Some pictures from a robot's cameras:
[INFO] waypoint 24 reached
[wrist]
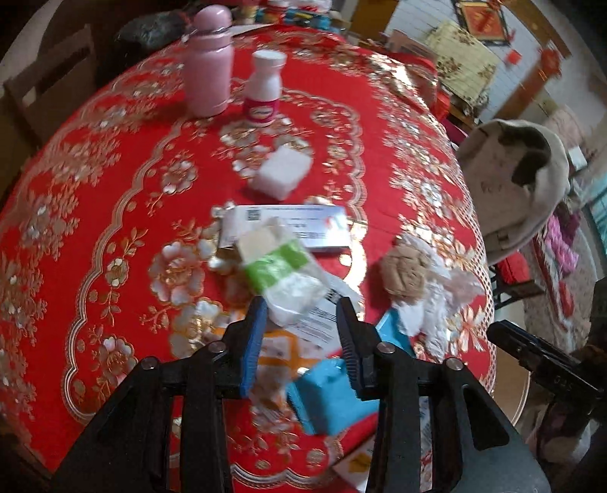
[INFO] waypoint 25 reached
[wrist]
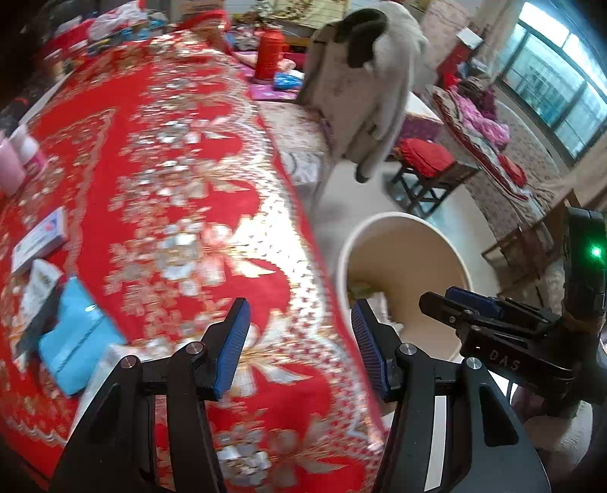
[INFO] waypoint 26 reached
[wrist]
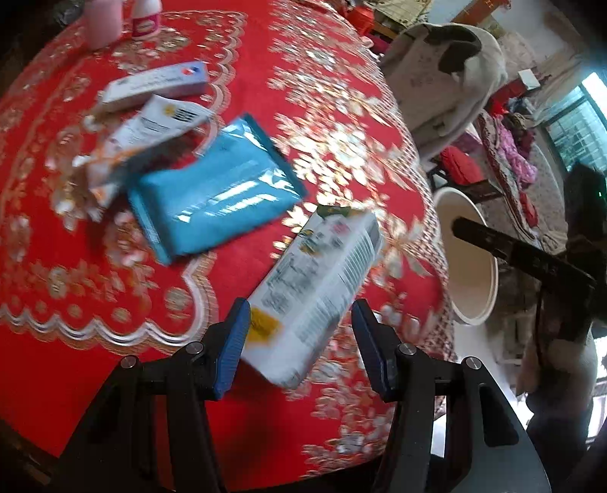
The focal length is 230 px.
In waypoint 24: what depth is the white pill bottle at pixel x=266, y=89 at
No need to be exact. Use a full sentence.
Measured from the camera, the white pill bottle at pixel x=266, y=89 is 247 mm away.

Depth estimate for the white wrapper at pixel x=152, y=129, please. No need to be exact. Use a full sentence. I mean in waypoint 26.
In camera coordinates, the white wrapper at pixel x=152, y=129 has a depth of 152 mm.

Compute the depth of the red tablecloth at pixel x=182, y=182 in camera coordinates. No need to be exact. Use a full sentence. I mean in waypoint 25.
Relative to the camera, the red tablecloth at pixel x=182, y=182 sits at a depth of 244 mm.

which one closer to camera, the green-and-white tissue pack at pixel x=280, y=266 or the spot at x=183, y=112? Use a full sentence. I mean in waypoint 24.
Looking at the green-and-white tissue pack at pixel x=280, y=266 and the spot at x=183, y=112, the camera sits closer to the green-and-white tissue pack at pixel x=280, y=266.

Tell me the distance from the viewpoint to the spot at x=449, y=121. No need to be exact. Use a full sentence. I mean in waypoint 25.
The spot at x=449, y=121 is at a depth of 1705 mm.

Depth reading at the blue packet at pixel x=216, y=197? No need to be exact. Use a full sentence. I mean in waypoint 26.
The blue packet at pixel x=216, y=197 lies at roughly 148 mm from the camera.

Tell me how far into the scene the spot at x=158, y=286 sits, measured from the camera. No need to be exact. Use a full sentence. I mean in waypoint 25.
From where the picture was taken, the spot at x=158, y=286 is about 186 mm away.

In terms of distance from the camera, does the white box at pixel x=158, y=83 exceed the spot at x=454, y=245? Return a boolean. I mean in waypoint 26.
false

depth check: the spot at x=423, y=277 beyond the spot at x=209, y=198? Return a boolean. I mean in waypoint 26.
true

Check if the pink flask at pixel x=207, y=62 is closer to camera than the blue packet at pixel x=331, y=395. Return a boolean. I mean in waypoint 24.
false

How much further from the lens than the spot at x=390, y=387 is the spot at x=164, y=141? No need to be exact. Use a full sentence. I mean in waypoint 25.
Relative to the spot at x=390, y=387, the spot at x=164, y=141 is further back by 206 mm.

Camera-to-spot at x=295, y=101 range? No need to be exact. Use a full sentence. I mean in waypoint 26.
The distance between the lens and the spot at x=295, y=101 is 231 mm.

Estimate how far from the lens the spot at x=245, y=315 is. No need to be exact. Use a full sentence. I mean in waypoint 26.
Measured from the camera, the spot at x=245, y=315 is 108 mm away.

